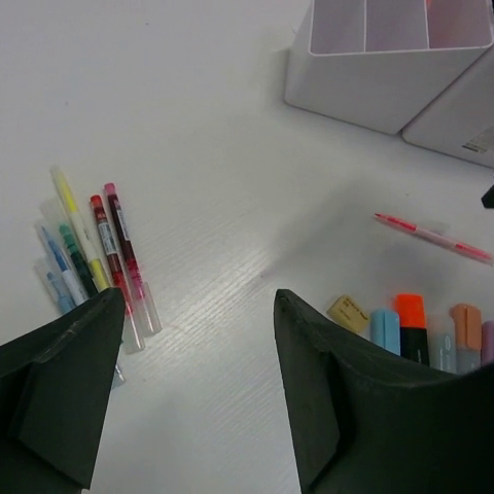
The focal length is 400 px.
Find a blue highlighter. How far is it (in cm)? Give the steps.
Position in the image: (385, 321)
Edges: (371, 331), (399, 331)
Apparent size = 399 - 371 = 28 px
True size ≈ 2.5 cm
Distance from the camera = focal length * true size / apparent size = 400 * 2.5 / 28 = 35.7 cm
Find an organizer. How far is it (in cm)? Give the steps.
Position in the image: (371, 61)
Edges: (288, 66), (468, 66)
Apparent size = 468 - 288 = 180 px
True size ≈ 17.0 cm
Distance from the camera = focal length * true size / apparent size = 400 * 17.0 / 180 = 37.8 cm
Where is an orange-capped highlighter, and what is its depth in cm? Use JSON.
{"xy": [410, 308], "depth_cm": 37.1}
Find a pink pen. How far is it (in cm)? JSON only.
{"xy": [455, 246], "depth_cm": 42.3}
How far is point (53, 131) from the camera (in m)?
0.375
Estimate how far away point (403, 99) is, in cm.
41.0
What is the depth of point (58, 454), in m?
0.090
